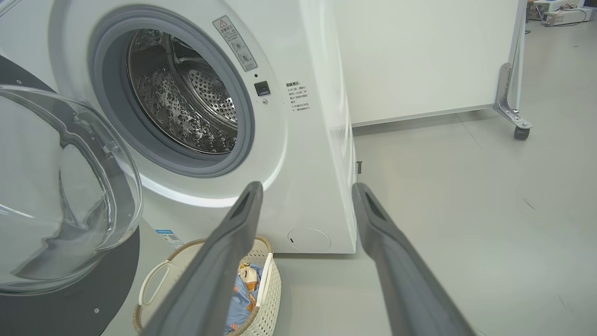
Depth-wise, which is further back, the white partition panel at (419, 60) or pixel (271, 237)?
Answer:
The white partition panel at (419, 60) is farther.
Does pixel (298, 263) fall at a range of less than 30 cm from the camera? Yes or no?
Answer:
no
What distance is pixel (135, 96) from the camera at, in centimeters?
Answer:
Maybe 50.8 cm.
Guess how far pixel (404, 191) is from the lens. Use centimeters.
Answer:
It's 72.4 cm away.
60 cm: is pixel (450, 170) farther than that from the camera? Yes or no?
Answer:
yes
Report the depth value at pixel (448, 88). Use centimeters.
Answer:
85.2 cm.
